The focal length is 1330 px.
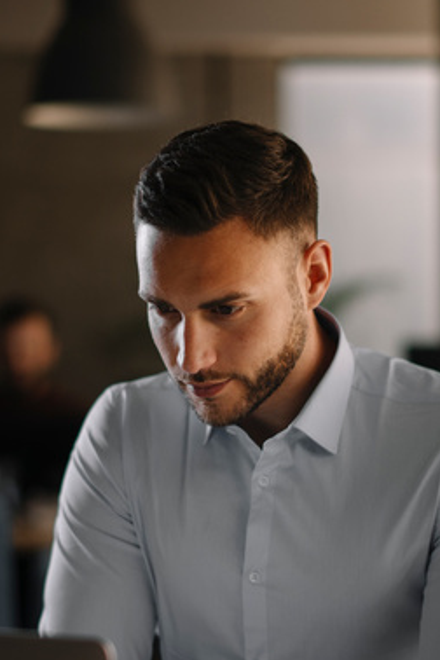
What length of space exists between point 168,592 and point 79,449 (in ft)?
0.78

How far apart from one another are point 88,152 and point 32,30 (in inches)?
38.1

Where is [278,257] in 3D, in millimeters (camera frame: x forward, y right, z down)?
(1512, 67, -82)

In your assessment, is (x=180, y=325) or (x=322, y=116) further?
(x=322, y=116)

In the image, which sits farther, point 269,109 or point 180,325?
point 269,109

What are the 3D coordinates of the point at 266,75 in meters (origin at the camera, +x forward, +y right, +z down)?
(9.37, 0.33, -1.78)

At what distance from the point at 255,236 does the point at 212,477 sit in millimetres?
307

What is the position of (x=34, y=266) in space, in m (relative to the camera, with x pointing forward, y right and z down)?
(9.14, -1.27, -0.43)

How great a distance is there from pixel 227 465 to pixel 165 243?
0.98 ft

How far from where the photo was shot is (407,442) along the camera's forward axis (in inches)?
60.5

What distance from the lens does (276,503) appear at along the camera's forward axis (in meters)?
1.54

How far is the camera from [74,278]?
360 inches

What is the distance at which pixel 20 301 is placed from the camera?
19.8 ft

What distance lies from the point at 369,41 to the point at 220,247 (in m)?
7.62

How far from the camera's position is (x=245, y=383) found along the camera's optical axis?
1.49 metres

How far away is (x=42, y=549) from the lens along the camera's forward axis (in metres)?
3.91

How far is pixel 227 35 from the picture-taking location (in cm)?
863

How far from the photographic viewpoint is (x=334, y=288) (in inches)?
346

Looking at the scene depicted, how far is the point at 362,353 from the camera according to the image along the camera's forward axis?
1.68m

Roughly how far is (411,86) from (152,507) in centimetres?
826
